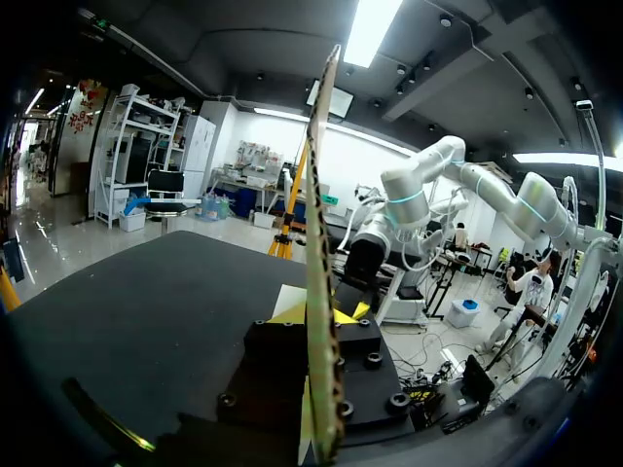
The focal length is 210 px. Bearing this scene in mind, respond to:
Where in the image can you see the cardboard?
(321, 244)

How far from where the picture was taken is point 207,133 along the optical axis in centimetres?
367.1

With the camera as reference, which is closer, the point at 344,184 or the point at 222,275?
the point at 222,275

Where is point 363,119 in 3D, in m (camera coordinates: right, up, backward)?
(1.169, 2.528, -4.195)

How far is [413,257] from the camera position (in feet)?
4.386

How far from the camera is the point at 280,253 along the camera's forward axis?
133.2 cm

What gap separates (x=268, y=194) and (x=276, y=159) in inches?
34.46

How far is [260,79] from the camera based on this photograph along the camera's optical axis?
3766mm

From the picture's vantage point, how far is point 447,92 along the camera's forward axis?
8.074 ft

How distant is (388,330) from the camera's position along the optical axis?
161.2cm

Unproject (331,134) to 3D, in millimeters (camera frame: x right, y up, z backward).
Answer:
(435, 2217, -4517)

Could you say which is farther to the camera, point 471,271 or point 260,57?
point 471,271

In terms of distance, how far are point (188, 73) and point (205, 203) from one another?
2769 millimetres

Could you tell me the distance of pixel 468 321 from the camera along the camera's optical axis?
5.682 ft

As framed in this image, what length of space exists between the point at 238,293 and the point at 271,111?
501.2 cm

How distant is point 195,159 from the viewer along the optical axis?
351.1 centimetres

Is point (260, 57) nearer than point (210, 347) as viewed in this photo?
No

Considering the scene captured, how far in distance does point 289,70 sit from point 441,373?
5195 millimetres
